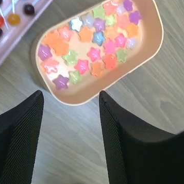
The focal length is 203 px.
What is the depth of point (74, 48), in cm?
28.7
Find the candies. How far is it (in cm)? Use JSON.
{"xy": [93, 55], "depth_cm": 30.0}
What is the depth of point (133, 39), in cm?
32.2
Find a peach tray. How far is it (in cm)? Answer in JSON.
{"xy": [147, 52], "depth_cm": 31.3}
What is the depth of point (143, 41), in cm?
32.6
